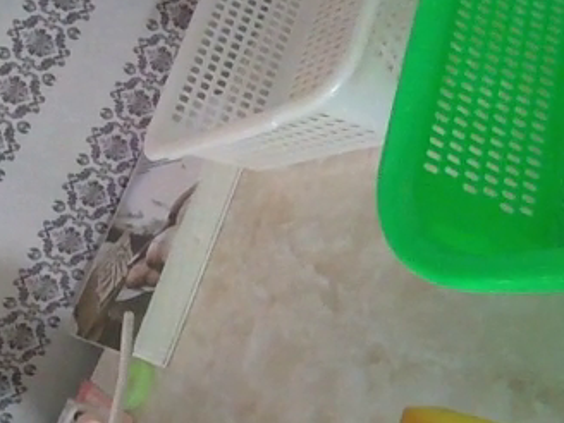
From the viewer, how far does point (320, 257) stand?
508mm

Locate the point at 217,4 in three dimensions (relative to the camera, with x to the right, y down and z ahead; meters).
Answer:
(-0.062, -0.199, 0.641)

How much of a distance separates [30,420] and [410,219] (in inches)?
23.13

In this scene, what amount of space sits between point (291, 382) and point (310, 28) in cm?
35.3

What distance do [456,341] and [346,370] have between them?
0.079 m

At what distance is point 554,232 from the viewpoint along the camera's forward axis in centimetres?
36.4

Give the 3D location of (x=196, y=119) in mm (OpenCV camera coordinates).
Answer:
(-78, -84, 612)

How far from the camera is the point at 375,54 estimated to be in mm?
408

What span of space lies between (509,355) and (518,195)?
0.265 ft

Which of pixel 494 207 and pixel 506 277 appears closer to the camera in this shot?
pixel 506 277

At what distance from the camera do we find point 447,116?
354 millimetres

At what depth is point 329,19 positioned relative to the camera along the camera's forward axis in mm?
645

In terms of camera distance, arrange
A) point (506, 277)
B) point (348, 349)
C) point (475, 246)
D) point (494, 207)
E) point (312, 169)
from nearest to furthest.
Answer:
1. point (506, 277)
2. point (475, 246)
3. point (494, 207)
4. point (348, 349)
5. point (312, 169)

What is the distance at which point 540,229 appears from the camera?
1.188ft

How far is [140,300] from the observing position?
60.5 cm

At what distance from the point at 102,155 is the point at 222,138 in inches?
13.01

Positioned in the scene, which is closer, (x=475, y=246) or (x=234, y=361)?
(x=475, y=246)

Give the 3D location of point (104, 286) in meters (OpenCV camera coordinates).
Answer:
(-0.183, 0.077, 0.682)

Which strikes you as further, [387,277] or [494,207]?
[387,277]

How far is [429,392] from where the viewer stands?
1.267 feet

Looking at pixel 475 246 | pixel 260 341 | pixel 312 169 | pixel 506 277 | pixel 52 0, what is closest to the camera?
pixel 506 277

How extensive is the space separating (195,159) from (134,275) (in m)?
0.126

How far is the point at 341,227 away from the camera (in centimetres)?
50.6
